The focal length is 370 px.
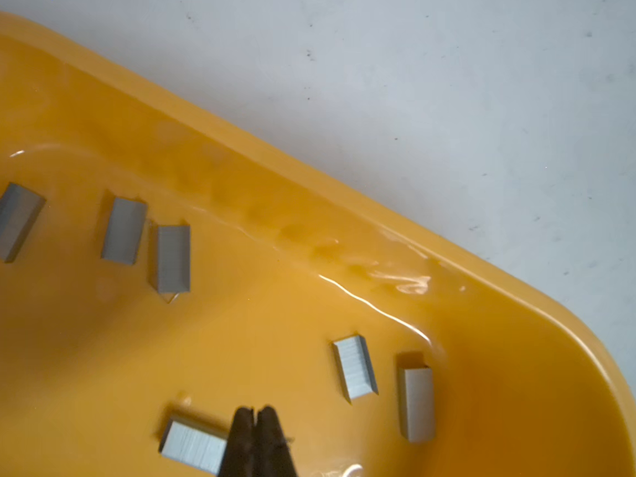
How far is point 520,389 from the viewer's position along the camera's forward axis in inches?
5.66

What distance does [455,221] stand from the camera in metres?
0.186

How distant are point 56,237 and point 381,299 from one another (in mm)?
134

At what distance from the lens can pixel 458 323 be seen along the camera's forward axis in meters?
0.151

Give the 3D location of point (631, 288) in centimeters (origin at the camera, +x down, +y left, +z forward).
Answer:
(2.1, -14.7, 21.2)

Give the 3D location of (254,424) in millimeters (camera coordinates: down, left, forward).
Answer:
(39, 15, 87)

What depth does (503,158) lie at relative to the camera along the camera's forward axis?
7.71 inches

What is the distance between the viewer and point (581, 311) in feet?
0.667

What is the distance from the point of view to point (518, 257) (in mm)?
195

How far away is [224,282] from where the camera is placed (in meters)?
0.150

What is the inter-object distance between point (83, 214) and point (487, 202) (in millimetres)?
180

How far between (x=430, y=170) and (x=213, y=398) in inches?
5.26

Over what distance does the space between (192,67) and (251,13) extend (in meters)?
0.037

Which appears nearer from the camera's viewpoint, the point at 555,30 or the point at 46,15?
the point at 46,15

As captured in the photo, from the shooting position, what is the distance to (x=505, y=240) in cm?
19.4

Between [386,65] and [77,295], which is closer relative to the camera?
[77,295]

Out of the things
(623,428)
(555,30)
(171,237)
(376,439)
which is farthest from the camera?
(555,30)

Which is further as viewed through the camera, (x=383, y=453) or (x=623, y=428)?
(x=383, y=453)

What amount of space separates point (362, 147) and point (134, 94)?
0.364ft

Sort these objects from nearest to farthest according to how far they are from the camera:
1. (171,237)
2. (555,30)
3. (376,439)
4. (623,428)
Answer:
(623,428)
(171,237)
(376,439)
(555,30)

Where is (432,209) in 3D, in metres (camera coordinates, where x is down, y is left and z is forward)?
(-0.013, -0.050, 0.183)

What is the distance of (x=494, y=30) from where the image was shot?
0.199 metres

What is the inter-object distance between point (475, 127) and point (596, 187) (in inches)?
2.68
